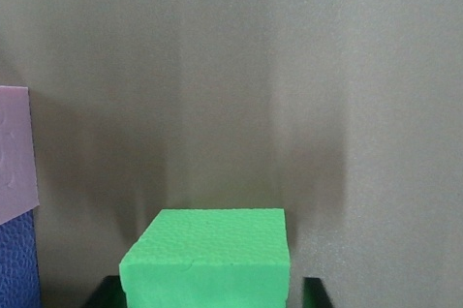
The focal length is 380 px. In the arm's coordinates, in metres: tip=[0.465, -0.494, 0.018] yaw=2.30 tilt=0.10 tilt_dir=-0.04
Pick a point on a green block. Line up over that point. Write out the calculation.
Green block: pixel (206, 299)
Where the gripper would land: (212, 304)
Offset right in the image ≈ 0.004 m
Offset up in the image ≈ 0.024 m
Image right, in the arm's axes = (cos(yaw), sin(yaw)) = (cos(2.30), sin(2.30)) = (-0.666, 0.746)
Image up, in the arm's axes = (-sin(yaw), cos(yaw)) = (-0.746, -0.666)
Move = offset right * image right + offset up * image up = 0.004 * (-0.666, 0.746) + 0.024 * (-0.746, -0.666) = (-0.021, -0.013) m
Goal = tip + move = (0.465, -0.494) + (-0.021, -0.013) = (0.444, -0.507) m
Distance to move = sqrt((-0.021)^2 + (-0.013)^2) = 0.025 m
Lined up before moving (within 0.02 m)? 0.025 >= 0.02, so no
